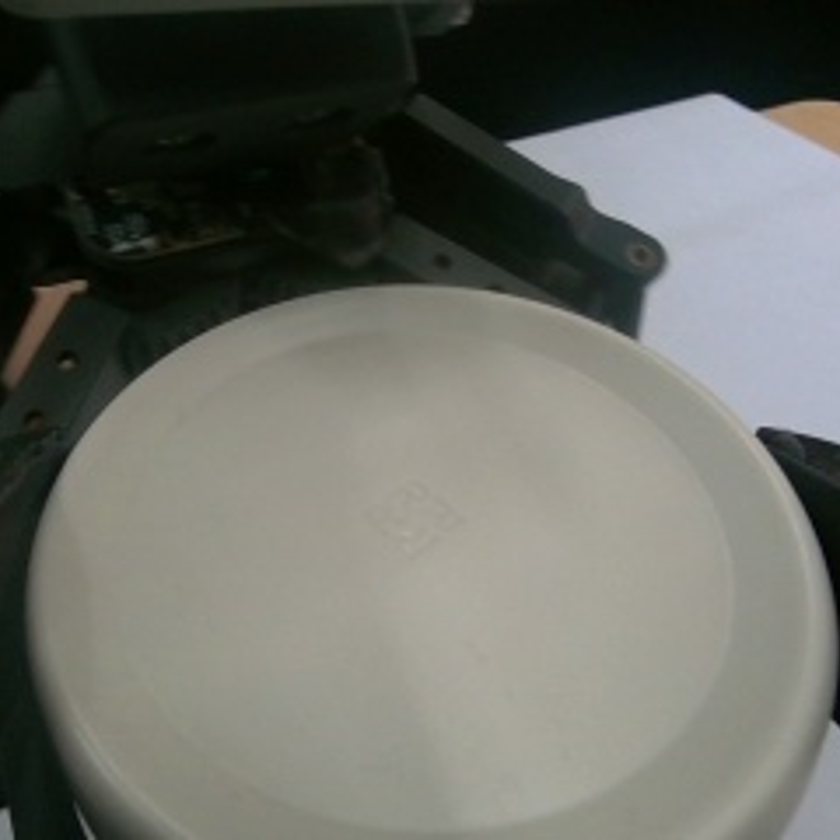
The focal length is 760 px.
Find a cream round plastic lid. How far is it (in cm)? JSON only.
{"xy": [432, 603], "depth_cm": 6.9}
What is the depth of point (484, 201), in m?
0.129
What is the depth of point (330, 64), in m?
0.088
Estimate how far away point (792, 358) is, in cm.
33.3
